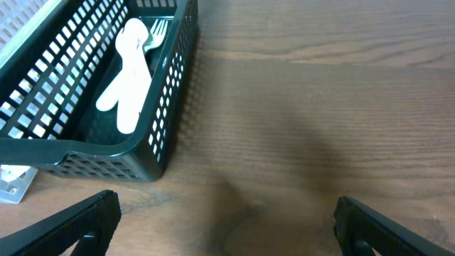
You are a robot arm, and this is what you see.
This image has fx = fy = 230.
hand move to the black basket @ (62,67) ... left 162 mm; up 31 mm; forward 156 mm
